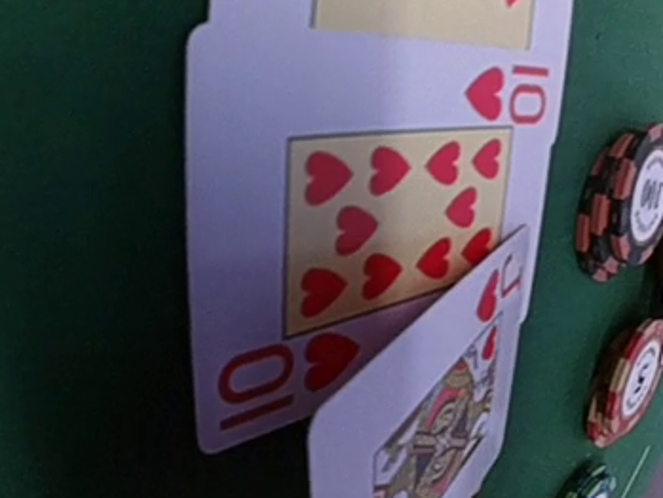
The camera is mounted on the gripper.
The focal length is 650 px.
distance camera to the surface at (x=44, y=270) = 7.2 cm
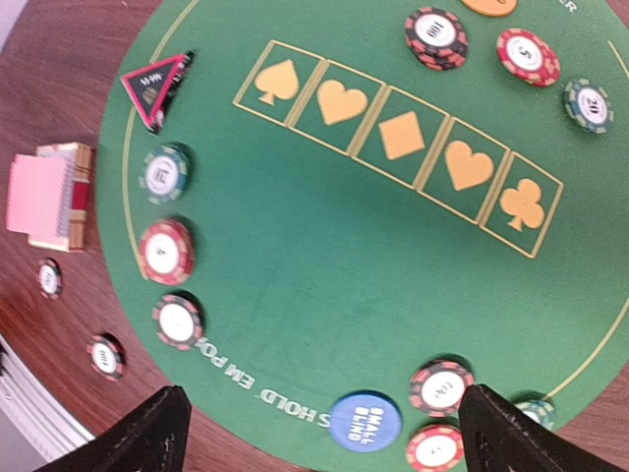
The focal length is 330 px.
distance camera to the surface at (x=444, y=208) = 19.3 cm
